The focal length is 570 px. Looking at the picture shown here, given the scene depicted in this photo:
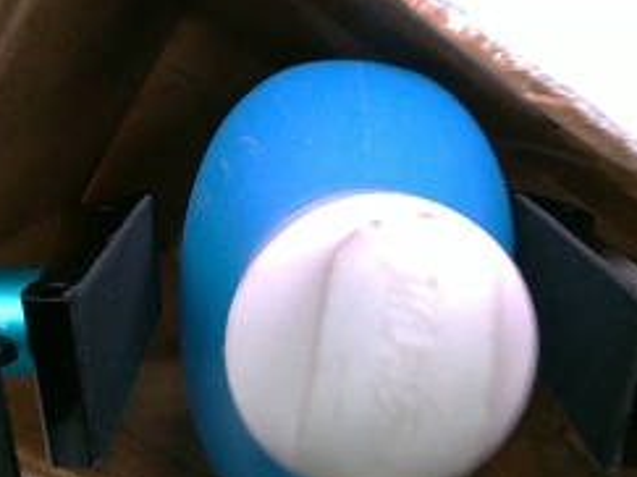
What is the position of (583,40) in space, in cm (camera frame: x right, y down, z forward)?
(11.4, -8.6, 25.1)

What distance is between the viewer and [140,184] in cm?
24.0

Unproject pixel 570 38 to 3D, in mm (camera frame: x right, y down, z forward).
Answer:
(109, -87, 251)

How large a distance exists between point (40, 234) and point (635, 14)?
0.26 metres

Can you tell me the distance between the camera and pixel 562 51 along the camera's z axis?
251mm

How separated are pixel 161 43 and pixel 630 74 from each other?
0.20m

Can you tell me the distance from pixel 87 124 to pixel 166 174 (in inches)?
2.37

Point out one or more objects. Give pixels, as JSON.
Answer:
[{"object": "bottle", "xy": [342, 169]}]

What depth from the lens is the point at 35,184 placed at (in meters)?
0.17

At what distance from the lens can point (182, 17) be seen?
0.22 meters

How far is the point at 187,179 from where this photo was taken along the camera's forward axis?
0.24 meters

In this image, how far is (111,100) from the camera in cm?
19.2

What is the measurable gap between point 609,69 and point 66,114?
0.739 ft

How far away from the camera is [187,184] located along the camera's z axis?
24.3cm

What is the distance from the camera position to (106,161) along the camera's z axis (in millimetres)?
237
